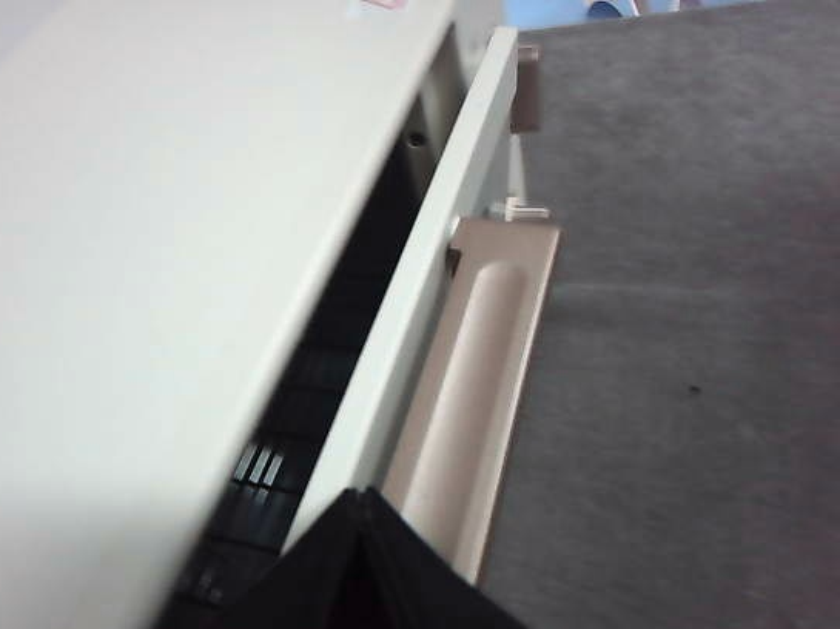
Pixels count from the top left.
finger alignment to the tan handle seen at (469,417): right: 23 millimetres and up: 8 millimetres
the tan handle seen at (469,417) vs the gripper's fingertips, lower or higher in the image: higher
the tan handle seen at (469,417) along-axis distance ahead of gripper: 34 millimetres
